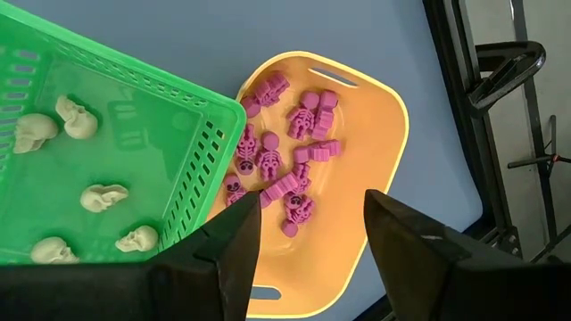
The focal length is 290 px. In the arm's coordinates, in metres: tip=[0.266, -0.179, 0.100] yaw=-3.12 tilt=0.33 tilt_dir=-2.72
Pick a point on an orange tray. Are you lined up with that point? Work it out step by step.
Orange tray: at (306, 262)
Spot straight below the gripper: (256, 156)
Gap right in the image ≈ 0.036 m
Gap up in the image ≈ -0.083 m
Image right, in the arm's axes = (cos(yaw), sin(yaw)) = (cos(-3.12), sin(-3.12)) = (-1.000, -0.022)
Image up, in the arm's axes = (-sin(yaw), cos(yaw)) = (0.022, -1.000)
Move = gap right × image right + gap up × image up = 0.036 × (-1.000, -0.022) + (-0.083) × (0.022, -1.000) = (-0.038, 0.082) m
Target = tip + move = (0.266, -0.179) + (-0.038, 0.082) = (0.228, -0.097) m
Distance to move = √((-0.038)² + 0.082²) = 0.090 m
Lined up (within 0.02 m)? 0.090 ≥ 0.02, so no
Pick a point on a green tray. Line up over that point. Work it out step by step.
Green tray: at (159, 150)
Spot straight below the gripper: (256, 156)
Gap right in the image ≈ -0.061 m
Gap up in the image ≈ 0.007 m
Image right, in the arm's axes = (cos(yaw), sin(yaw)) = (cos(-3.12), sin(-3.12)) = (-1.000, -0.022)
Image up, in the arm's axes = (-sin(yaw), cos(yaw)) = (0.022, -1.000)
Move = gap right × image right + gap up × image up = -0.061 × (-1.000, -0.022) + 0.007 × (0.022, -1.000) = (0.061, -0.006) m
Target = tip + move = (0.266, -0.179) + (0.061, -0.006) = (0.327, -0.185) m
Distance to move = √(0.061² + (-0.006)²) = 0.061 m
Lined up to begin with (within 0.02 m)? 0.061 ≥ 0.02, so no
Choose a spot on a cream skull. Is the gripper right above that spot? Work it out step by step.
Cream skull: at (139, 241)
Spot straight below the gripper: (256, 156)
Gap right in the image ≈ -0.077 m
Gap up in the image ≈ -0.048 m
Image right, in the arm's axes = (cos(yaw), sin(yaw)) = (cos(-3.12), sin(-3.12)) = (-1.000, -0.022)
Image up, in the arm's axes = (-sin(yaw), cos(yaw)) = (0.022, -1.000)
Move = gap right × image right + gap up × image up = -0.077 × (-1.000, -0.022) + (-0.048) × (0.022, -1.000) = (0.076, 0.050) m
Target = tip + move = (0.266, -0.179) + (0.076, 0.050) = (0.342, -0.129) m
Distance to move = √(0.076² + 0.050²) = 0.091 m
Lined up (within 0.02 m)? 0.091 ≥ 0.02, so no
